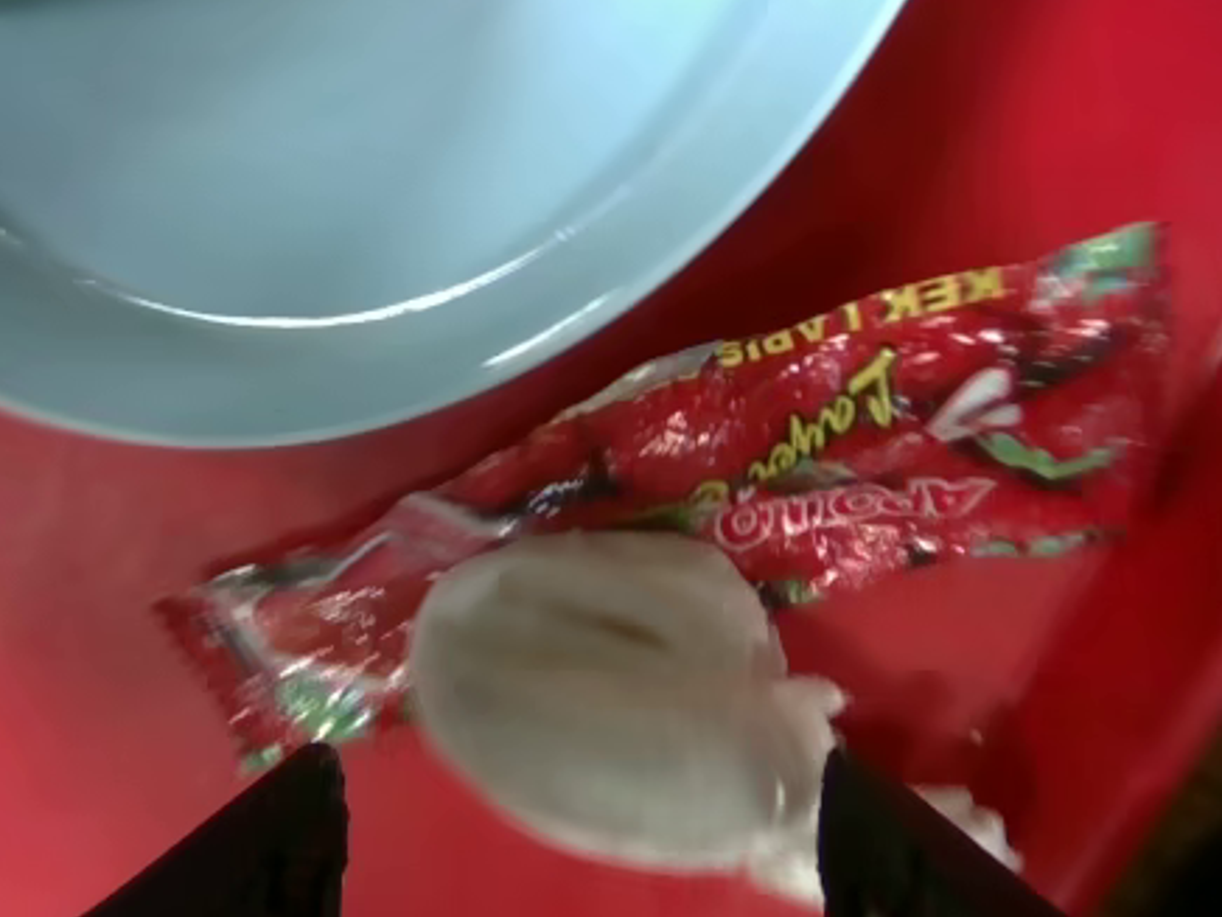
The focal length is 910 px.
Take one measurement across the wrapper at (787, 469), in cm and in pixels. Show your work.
Real size ~ 15.0 cm
Opposite edges: (175, 631), (1161, 371)
Size in the image = sqrt((1161 - 175)**2 + (631 - 371)**2) = 1020 px
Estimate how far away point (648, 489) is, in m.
0.12
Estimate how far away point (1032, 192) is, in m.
0.12
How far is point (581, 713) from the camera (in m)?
0.11
